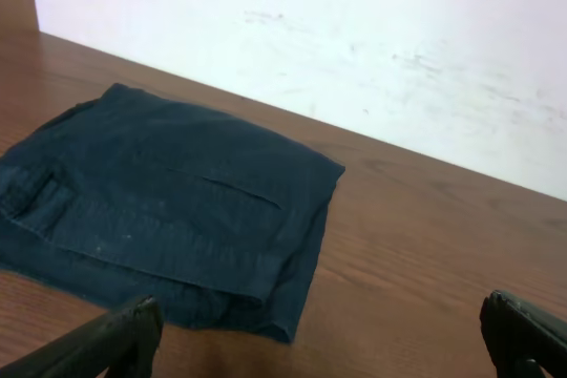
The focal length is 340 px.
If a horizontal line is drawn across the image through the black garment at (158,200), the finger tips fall below it.
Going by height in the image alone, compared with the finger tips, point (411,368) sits lower.
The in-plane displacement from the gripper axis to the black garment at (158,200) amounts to 131 millimeters left and 55 millimeters down.
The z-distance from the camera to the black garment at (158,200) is 271 millimeters.
